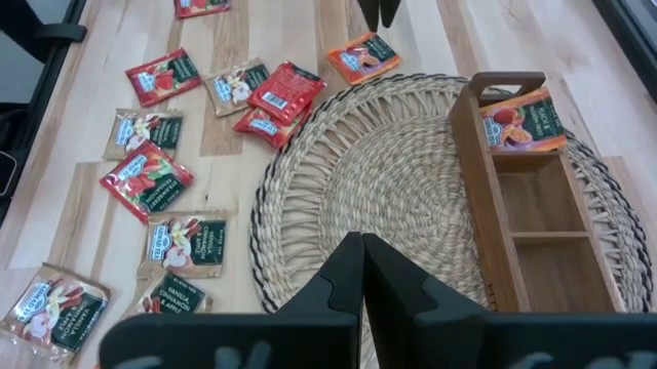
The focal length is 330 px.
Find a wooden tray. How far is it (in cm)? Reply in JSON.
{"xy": [546, 272], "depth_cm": 29.7}
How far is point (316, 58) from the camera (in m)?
0.421
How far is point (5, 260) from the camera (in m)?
0.306
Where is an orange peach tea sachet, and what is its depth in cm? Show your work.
Location: (524, 126)
Edges: (513, 98), (530, 150)
Size in the image = sqrt((530 - 513)**2 + (150 - 98)**2) = 55 px
Real size ~ 5.4 cm
Distance = focal length * real size / size in the image = 330 * 5.4 / 55 = 32.4 cm
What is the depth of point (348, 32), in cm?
44.3
